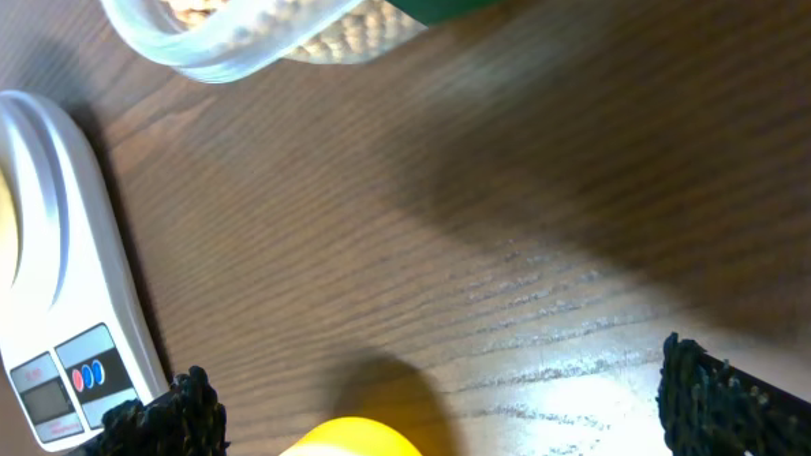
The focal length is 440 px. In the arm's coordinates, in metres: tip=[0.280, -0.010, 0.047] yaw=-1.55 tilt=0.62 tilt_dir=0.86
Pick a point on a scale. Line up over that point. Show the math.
Scale: at (75, 342)
Where the gripper would land: (511, 341)
Gap right in the picture ≈ -0.250 m
Gap up in the picture ≈ -0.028 m
Picture right, in the arm's axes = (cos(yaw), sin(yaw)) = (cos(-1.55), sin(-1.55)) = (0.021, -1.000)
Picture up, in the arm's axes = (-sin(yaw), cos(yaw)) = (1.000, 0.021)
Move = gap right × picture right + gap up × picture up = -0.250 × (0.021, -1.000) + (-0.028) × (1.000, 0.021) = (-0.033, 0.249) m
Goal = tip + move = (0.280, -0.010) + (-0.033, 0.249) = (0.247, 0.239) m
Distance to move = √((-0.033)² + 0.249²) = 0.251 m
Already lined up (within 0.02 m)? 0.251 ≥ 0.02, so no
